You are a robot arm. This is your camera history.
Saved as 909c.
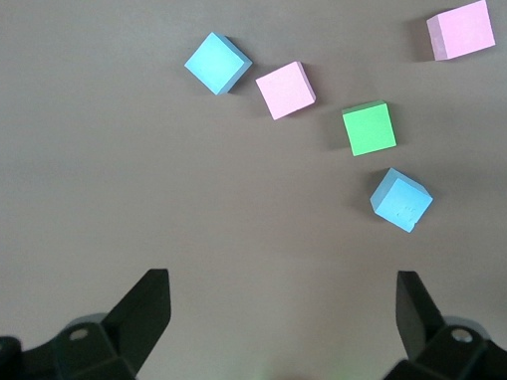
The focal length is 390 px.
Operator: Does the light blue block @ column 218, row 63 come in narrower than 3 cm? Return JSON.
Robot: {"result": false}
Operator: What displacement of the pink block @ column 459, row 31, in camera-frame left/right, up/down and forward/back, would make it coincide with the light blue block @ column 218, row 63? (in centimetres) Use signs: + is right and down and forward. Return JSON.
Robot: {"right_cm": -32, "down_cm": 4, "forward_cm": 2}
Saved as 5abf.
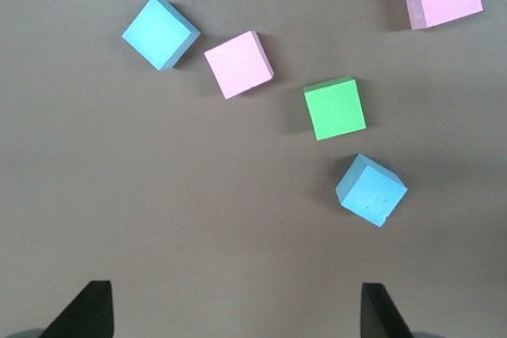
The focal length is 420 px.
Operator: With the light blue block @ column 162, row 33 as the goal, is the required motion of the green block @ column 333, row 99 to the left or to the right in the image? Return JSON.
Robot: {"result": "left"}
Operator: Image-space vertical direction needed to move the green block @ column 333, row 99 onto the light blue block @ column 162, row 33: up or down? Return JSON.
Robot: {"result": "up"}
